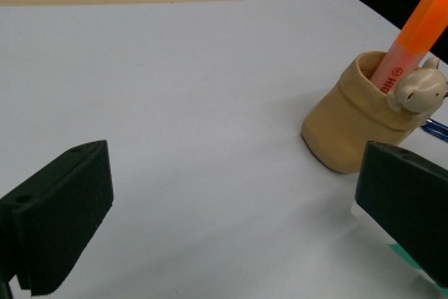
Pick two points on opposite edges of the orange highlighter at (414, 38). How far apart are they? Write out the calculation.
Physical size: about 2.4 cm
Endpoints: (402, 29), (428, 49)
Apparent size = sqrt((428 - 402)^2 + (49 - 29)^2) = 33 px
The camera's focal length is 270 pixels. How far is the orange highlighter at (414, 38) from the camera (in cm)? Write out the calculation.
Depth = focal length * physical size / apparent size = 270 * 2.4 / 33 = 19.6 cm
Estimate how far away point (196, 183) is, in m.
0.194
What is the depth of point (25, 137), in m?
0.183
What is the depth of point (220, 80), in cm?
27.2
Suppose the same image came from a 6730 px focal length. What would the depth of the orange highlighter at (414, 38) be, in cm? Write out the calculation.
Depth = focal length * physical size / apparent size = 6730 * 2.4 / 33 = 489.5 cm
